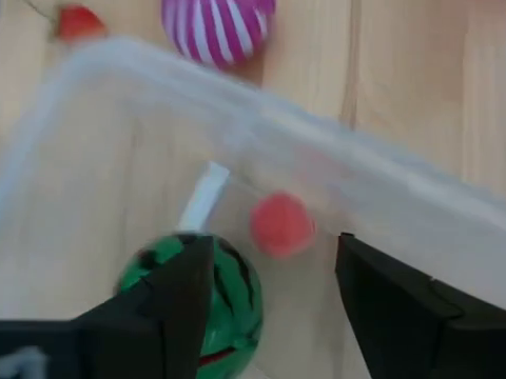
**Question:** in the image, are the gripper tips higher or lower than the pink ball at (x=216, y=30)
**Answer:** lower

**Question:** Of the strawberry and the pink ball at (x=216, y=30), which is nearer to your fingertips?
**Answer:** pink ball

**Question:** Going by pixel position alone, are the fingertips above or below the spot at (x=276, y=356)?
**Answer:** above

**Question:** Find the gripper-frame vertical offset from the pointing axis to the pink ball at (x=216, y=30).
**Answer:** up by 69 mm

